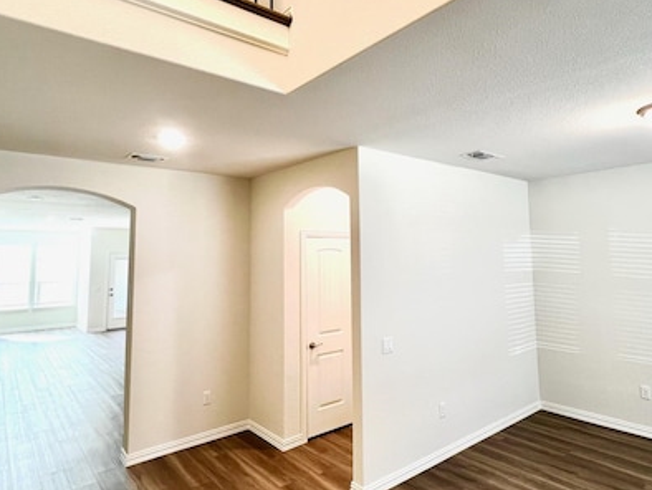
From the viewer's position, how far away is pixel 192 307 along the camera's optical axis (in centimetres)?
436

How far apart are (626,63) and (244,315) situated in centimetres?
394

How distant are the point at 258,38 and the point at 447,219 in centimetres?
246

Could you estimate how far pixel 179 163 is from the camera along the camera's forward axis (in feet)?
13.0

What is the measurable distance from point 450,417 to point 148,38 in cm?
366

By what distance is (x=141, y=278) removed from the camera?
13.4ft

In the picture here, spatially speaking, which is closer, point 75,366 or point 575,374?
point 575,374

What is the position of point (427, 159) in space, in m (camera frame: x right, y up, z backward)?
(0.92, 0.77, -3.73)

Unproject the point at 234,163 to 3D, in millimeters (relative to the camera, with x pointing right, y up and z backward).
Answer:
(-794, 746, -3885)

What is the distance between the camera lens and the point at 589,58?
1.77 m

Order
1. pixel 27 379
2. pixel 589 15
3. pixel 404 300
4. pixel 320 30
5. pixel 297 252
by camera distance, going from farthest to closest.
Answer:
pixel 27 379 > pixel 297 252 > pixel 404 300 > pixel 320 30 > pixel 589 15

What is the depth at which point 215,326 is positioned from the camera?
450cm

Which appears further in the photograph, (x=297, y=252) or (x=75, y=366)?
(x=75, y=366)

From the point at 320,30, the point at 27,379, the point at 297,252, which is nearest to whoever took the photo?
the point at 320,30

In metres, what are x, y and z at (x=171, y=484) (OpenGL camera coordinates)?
(-1.18, -1.84, -3.63)

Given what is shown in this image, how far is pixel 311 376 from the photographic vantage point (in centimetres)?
432

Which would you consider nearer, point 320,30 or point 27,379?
point 320,30

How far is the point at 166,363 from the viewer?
421cm

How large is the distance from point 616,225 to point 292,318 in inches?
132

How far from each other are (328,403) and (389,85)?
338 centimetres

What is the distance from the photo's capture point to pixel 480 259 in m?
4.22

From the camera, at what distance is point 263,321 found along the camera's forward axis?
4441 mm

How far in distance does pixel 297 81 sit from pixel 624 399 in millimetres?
4370
